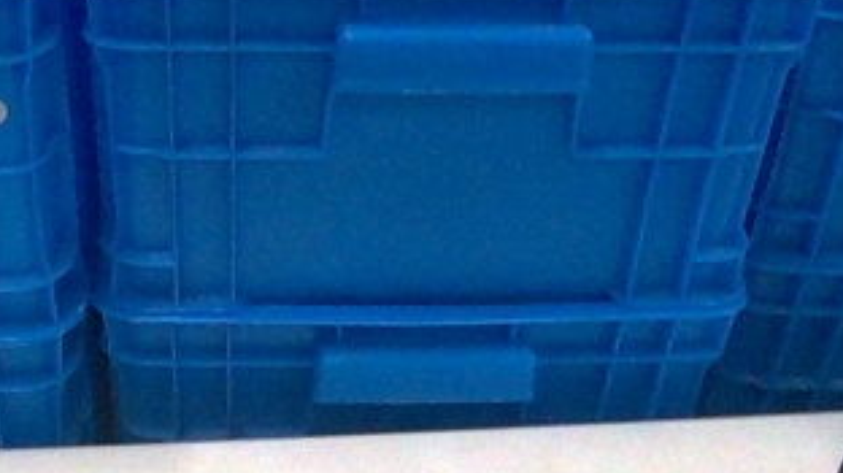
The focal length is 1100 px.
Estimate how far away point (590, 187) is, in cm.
48.6
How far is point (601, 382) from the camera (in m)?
0.536
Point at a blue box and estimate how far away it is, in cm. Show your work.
Location: (414, 125)
Edges: (95, 63), (793, 63)
Span in the image = 793 - 95 = 698 px
Physical span ~ 29.5 cm
Depth = focal length * physical span / span in the image = 1100 * 29.5 / 698 = 46.5 cm
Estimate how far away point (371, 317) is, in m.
0.507
